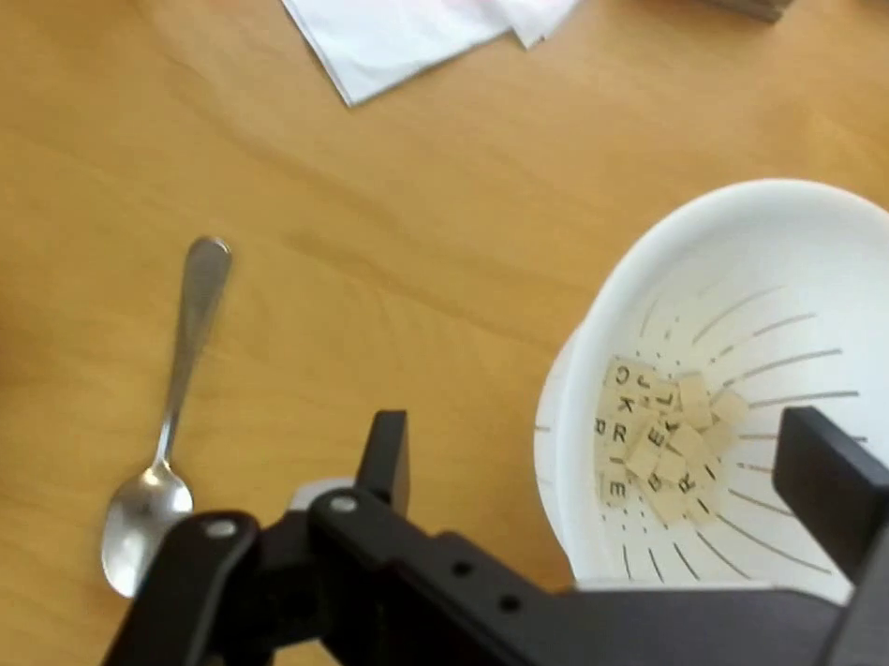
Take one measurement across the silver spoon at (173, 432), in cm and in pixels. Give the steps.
True size ≈ 18.7 cm
Endpoints: (123, 595), (229, 253)
Size in pixels = sqrt((229 - 123)^2 + (595 - 253)^2) = 358 px
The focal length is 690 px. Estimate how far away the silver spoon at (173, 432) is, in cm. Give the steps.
Distance = focal length * true size / size in pixels = 690 * 18.7 / 358 = 36.0 cm
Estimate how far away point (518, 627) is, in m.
0.080
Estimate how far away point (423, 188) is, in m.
0.440
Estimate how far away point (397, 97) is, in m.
0.442
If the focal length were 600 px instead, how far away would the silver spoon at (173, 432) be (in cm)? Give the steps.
Distance = focal length * true size / size in pixels = 600 * 18.7 / 358 = 31.3 cm
